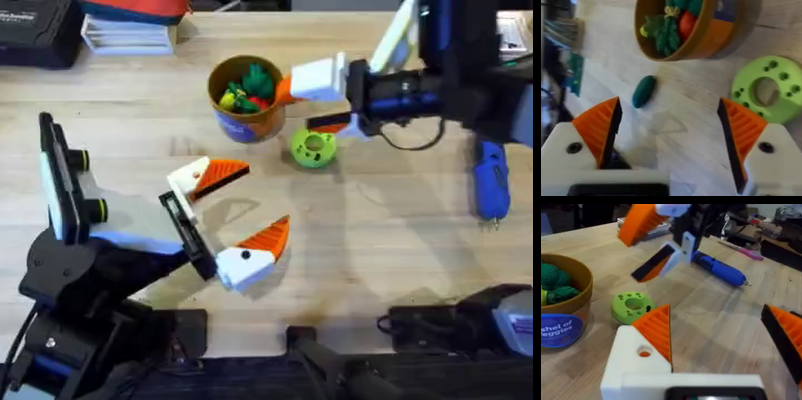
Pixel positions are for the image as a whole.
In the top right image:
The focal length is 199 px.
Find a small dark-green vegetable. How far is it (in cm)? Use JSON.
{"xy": [644, 90], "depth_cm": 42.8}
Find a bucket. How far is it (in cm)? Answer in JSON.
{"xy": [718, 32], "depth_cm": 25.9}
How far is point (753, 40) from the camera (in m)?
0.282
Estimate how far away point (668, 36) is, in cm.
29.1
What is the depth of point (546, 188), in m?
0.105
